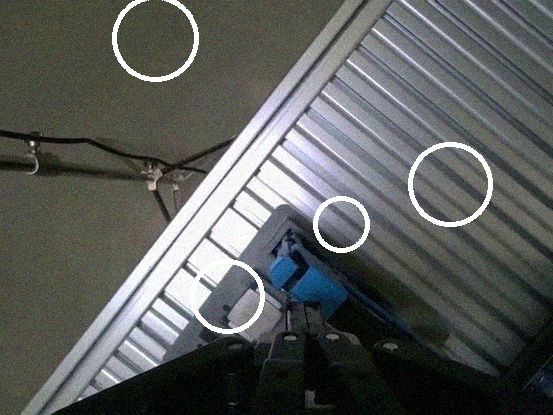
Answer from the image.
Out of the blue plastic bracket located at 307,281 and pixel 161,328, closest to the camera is the blue plastic bracket located at 307,281.
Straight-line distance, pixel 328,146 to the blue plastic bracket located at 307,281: 7.5 inches.
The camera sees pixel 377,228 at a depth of 13.5 inches.
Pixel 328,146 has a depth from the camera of 13.4 inches.
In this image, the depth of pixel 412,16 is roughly 13.2 inches.
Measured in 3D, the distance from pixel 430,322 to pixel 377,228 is 4.4 inches.
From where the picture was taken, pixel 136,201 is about 45.4 inches away.
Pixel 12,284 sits 46.5 inches from the camera.
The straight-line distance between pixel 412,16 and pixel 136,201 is 40.9 inches.
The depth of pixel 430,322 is 13.4 inches.
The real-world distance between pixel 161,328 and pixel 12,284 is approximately 46.2 inches.
